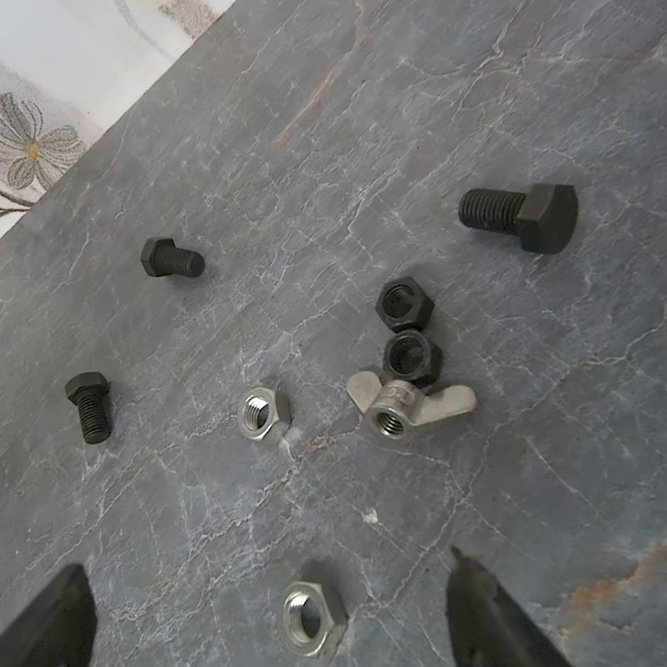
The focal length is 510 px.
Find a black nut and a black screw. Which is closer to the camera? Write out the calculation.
Black nut: pixel (402, 305), depth ≈ 22.5 cm
Black screw: pixel (538, 217), depth ≈ 18.2 cm
Compare the depths: 18.2 < 22.5
Closer: black screw
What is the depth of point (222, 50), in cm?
41.3
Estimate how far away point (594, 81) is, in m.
0.213
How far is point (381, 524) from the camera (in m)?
0.203
